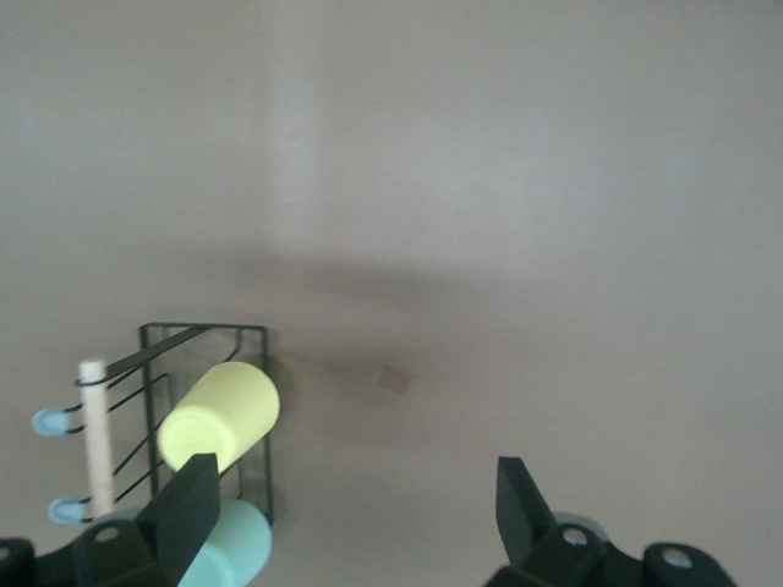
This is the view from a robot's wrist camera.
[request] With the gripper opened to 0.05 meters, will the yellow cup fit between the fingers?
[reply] No.
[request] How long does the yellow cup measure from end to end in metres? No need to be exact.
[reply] Approximately 0.11 meters.
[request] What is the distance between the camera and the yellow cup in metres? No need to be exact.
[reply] Approximately 0.36 meters.
